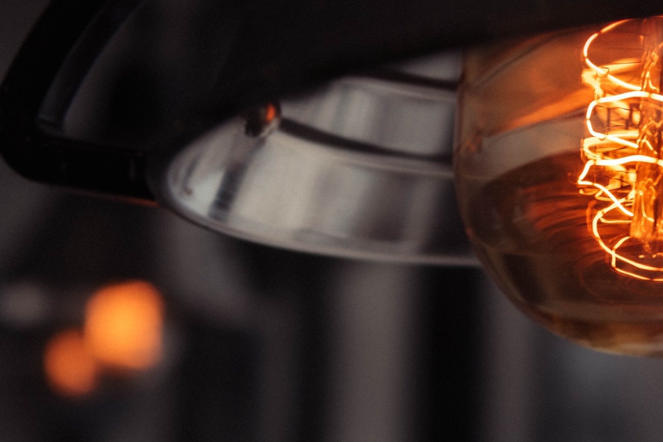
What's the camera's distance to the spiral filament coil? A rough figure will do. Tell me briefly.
Maybe 33 centimetres.
